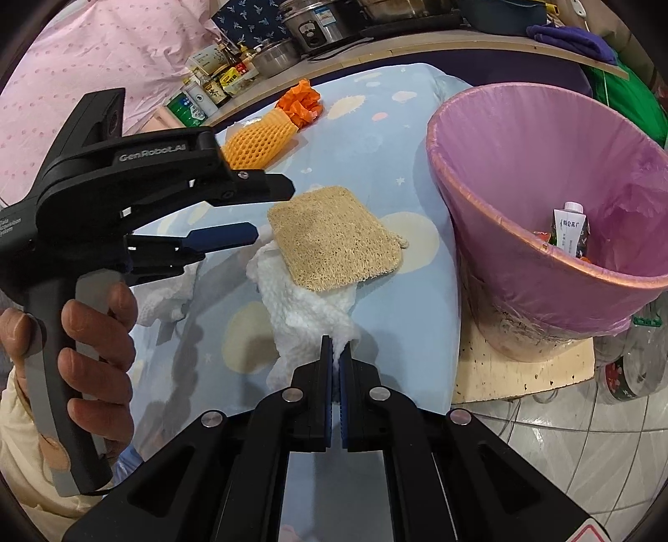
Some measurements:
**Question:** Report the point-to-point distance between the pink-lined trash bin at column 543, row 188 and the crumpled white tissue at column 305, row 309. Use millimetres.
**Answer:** 313 millimetres.

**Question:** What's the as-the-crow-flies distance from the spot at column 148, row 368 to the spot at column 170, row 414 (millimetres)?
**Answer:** 73 millimetres.

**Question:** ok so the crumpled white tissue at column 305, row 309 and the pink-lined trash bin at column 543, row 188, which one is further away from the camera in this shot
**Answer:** The pink-lined trash bin.

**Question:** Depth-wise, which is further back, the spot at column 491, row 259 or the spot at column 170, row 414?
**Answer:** The spot at column 170, row 414.

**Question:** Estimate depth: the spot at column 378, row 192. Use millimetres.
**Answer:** 192 millimetres.

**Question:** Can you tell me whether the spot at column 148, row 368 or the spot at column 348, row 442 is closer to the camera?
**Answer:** The spot at column 348, row 442.

